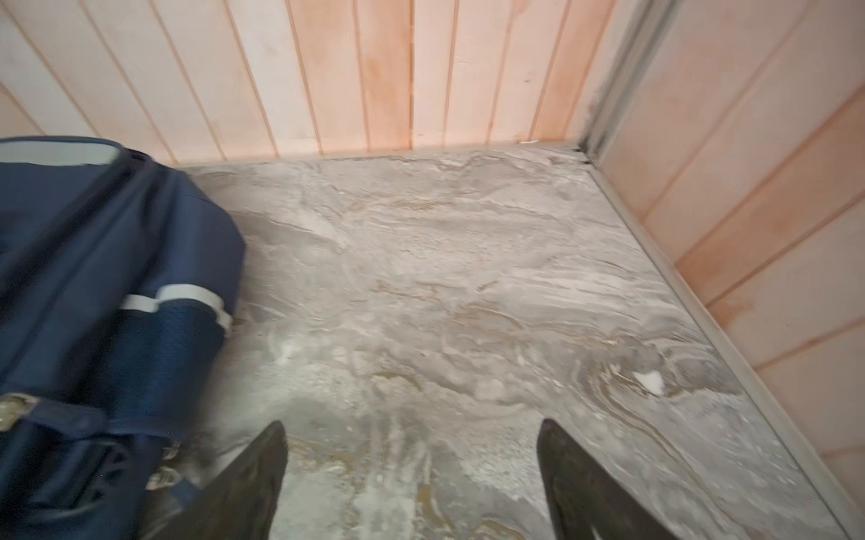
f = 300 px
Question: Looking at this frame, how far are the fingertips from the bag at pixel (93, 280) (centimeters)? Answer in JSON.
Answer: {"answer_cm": 21.8}

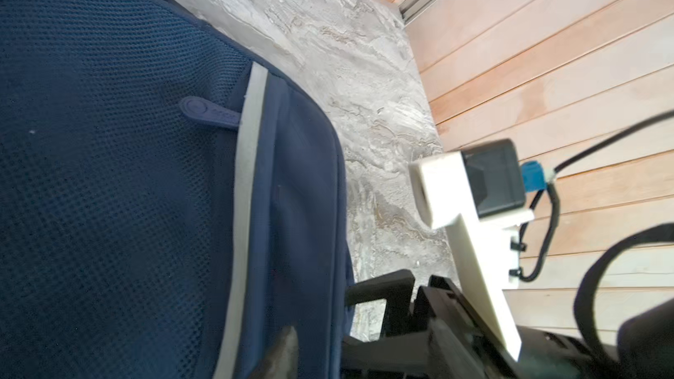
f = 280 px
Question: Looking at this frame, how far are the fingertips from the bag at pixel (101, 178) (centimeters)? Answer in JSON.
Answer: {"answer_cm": 12.6}

